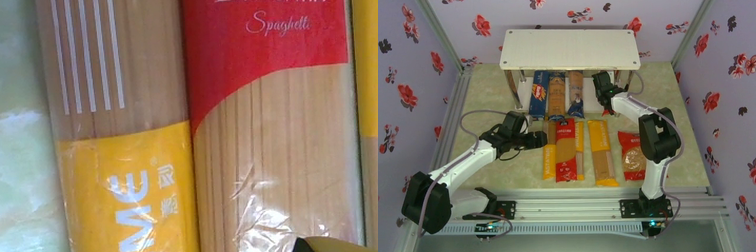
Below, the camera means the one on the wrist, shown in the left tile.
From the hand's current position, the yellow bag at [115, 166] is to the left.
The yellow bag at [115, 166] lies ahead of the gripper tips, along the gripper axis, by 2.5 in.
